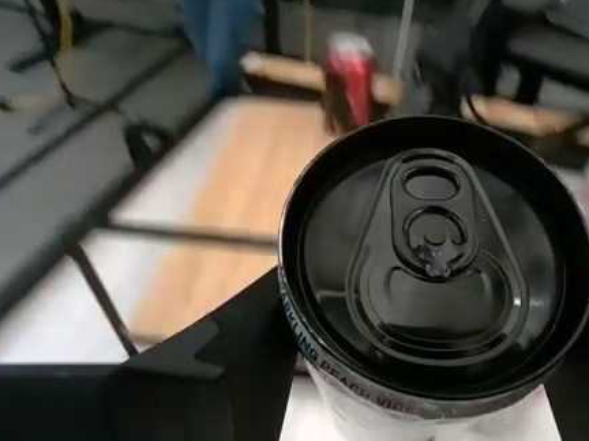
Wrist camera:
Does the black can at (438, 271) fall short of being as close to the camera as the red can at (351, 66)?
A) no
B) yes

A) no

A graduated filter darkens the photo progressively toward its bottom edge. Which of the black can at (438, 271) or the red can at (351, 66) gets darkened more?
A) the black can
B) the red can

A) the black can

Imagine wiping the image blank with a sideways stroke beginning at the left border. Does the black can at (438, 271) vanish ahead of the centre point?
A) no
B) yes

A) no

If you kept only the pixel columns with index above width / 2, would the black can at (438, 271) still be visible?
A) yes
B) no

A) yes

